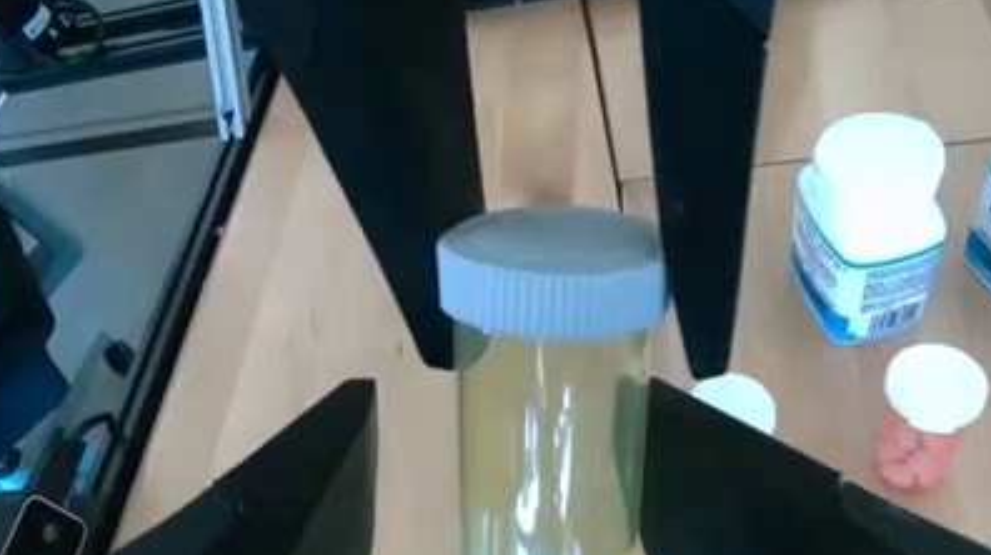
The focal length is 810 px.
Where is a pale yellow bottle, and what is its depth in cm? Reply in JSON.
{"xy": [551, 273], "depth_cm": 7.9}
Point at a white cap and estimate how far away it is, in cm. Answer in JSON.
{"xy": [934, 386], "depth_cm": 24.2}
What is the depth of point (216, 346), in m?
0.486
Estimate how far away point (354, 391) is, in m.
0.097
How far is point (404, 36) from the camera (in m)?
0.092
